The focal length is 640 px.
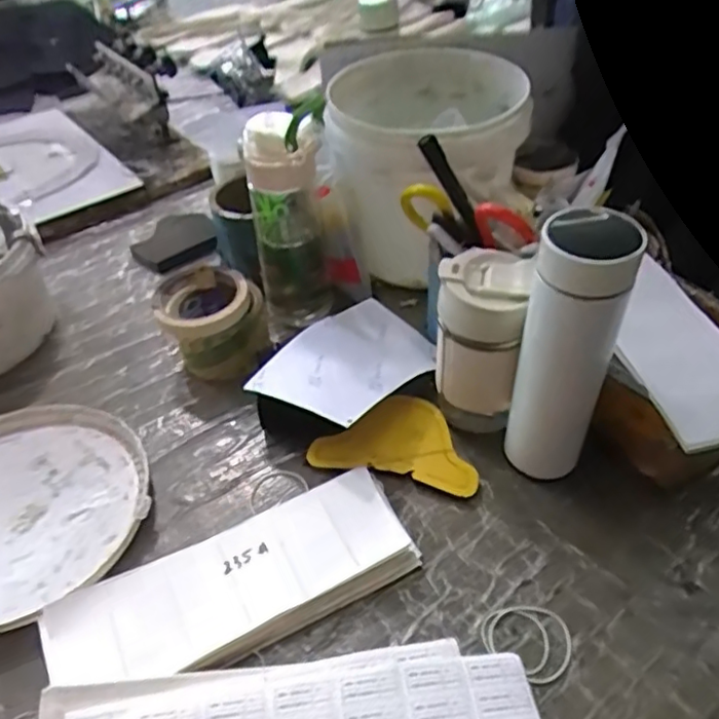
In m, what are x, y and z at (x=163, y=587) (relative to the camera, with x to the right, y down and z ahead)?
(-0.143, 0.166, 0.471)

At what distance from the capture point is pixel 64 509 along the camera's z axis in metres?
0.546

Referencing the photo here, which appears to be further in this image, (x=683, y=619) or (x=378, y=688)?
(x=683, y=619)

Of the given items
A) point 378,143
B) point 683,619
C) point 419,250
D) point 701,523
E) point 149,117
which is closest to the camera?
point 683,619

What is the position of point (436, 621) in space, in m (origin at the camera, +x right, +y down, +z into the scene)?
(0.055, 0.190, 0.467)

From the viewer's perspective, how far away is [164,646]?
0.440 m

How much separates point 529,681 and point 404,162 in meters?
0.453

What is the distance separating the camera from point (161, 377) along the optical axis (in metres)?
0.657

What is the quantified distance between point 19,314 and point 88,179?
0.329 meters

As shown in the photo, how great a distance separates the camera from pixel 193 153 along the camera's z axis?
3.167 ft

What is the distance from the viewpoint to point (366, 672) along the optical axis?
423 millimetres

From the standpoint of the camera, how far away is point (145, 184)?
0.903m

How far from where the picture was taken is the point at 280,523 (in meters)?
0.505

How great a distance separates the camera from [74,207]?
0.857m

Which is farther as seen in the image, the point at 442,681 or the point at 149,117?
the point at 149,117

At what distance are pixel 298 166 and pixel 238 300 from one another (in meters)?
0.138

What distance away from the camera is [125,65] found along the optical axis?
955 mm

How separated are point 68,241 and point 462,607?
675 mm

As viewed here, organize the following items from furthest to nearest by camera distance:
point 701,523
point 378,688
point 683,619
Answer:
point 701,523
point 683,619
point 378,688

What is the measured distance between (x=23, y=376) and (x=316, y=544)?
1.259 feet

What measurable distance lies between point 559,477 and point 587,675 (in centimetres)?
15.9

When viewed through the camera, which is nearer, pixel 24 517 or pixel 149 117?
pixel 24 517

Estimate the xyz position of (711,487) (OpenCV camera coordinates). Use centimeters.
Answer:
(28.8, 10.5, 52.8)
